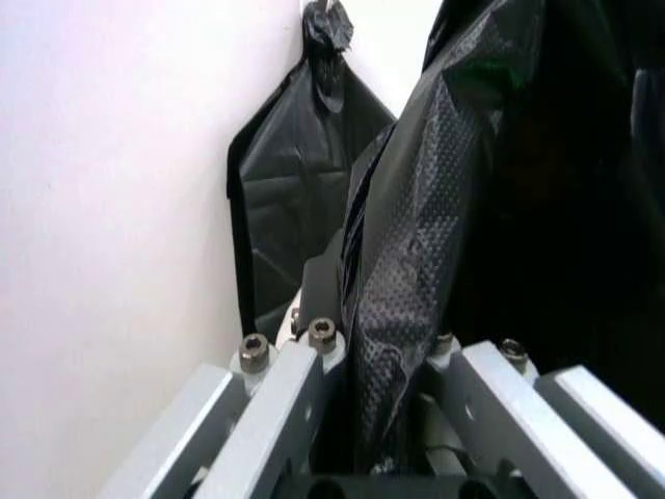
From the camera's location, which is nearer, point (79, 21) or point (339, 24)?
point (79, 21)

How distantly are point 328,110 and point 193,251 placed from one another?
227 millimetres

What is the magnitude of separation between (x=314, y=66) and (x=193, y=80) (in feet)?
0.52

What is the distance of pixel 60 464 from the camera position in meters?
0.32

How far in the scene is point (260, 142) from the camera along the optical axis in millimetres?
402

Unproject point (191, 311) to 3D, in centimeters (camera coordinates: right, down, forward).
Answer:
(-16.2, 5.3, 39.3)

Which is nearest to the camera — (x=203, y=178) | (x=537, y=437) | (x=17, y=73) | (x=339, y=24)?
(x=537, y=437)

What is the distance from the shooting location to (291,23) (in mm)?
458

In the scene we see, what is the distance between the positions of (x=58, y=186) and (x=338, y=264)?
329 millimetres

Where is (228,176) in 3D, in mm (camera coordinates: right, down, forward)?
(-120, -65, 394)

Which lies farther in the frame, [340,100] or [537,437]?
[340,100]

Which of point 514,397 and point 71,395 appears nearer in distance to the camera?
point 514,397

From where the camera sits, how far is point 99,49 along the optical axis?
331mm

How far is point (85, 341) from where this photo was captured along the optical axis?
0.33m

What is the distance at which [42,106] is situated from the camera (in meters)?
0.31

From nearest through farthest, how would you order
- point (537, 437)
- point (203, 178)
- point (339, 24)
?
point (537, 437) < point (203, 178) < point (339, 24)

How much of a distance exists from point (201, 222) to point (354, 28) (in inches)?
12.80

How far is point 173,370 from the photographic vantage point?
38.2cm

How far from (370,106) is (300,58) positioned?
116mm

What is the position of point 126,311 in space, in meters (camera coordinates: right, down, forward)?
(-0.216, 0.048, 0.353)

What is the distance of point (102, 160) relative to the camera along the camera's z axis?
33.5 centimetres

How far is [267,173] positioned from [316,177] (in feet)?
0.24

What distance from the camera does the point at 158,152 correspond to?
366 millimetres
